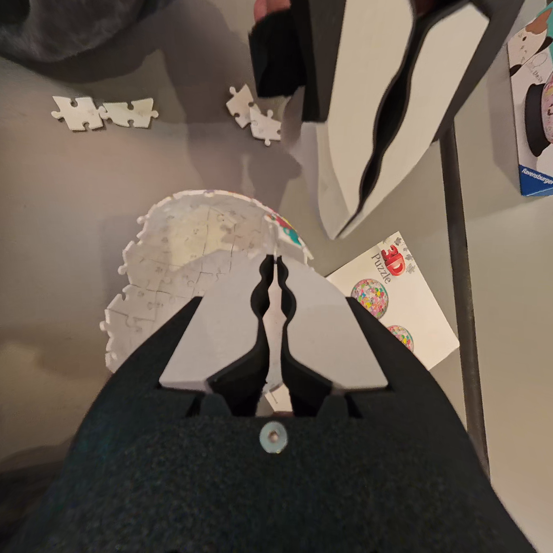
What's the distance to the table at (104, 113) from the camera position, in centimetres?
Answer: About 20.0cm
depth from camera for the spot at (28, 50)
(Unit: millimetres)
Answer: About 176mm
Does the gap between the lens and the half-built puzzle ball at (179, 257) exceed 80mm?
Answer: Yes
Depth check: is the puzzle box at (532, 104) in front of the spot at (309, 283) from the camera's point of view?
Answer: No
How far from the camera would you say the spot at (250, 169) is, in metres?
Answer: About 0.225m
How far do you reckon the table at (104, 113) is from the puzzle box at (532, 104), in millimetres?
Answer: About 451mm
